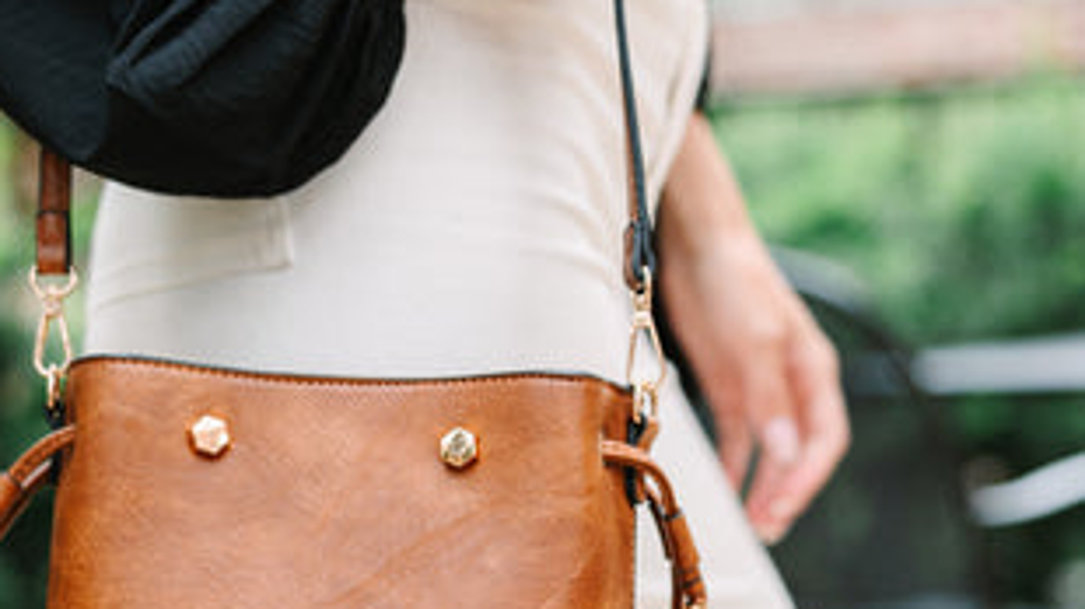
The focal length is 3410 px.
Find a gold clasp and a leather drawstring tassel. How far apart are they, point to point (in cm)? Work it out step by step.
Gold clasp: pixel (656, 358), depth ≈ 123.8 cm
Leather drawstring tassel: pixel (680, 600), depth ≈ 119.3 cm
Offset in the image plane ≈ 8.5 cm
Depth offset = 123.8 − 119.3 = 4.5 cm
Distance = √(offset in the image plane² + depth offset²) = √(8.5² + 4.5²) = 9.6 cm
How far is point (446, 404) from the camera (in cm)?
115.9
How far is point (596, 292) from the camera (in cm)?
124.9
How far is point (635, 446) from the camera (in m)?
1.181
